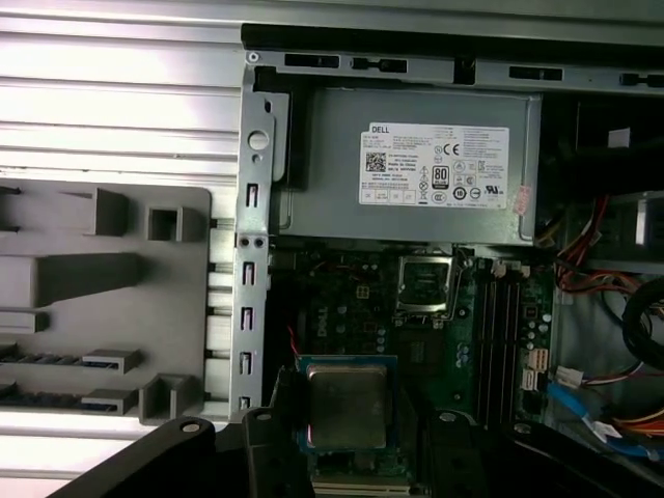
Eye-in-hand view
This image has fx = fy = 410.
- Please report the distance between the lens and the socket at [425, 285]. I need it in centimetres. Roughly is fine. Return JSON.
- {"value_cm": 36}
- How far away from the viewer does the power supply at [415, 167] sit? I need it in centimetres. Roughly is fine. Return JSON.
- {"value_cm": 22}
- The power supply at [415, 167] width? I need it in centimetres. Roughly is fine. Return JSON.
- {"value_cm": 8}
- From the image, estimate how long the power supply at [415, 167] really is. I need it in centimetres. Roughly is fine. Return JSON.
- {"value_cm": 12}
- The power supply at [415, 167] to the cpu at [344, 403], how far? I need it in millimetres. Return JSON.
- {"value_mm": 126}
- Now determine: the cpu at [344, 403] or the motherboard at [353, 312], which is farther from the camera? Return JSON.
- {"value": "motherboard"}
